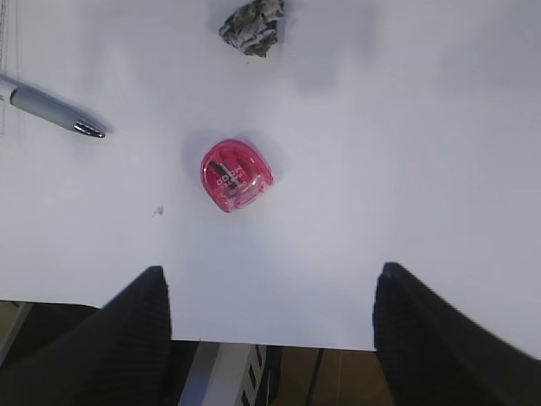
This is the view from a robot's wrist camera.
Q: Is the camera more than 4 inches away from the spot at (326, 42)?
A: Yes
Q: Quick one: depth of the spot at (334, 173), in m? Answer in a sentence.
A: Looking through the camera, the spot at (334, 173) is about 0.261 metres away.
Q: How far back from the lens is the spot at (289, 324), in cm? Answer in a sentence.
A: The distance between the lens and the spot at (289, 324) is 29.7 centimetres.
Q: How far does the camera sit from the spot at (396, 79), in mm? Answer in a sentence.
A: The spot at (396, 79) sits 242 millimetres from the camera.
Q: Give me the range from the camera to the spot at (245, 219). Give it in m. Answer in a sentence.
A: The camera is separated from the spot at (245, 219) by 0.274 metres.
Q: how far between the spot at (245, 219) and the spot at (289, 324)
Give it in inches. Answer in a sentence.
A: Taking depth into account, the spot at (245, 219) and the spot at (289, 324) are 3.2 inches apart.
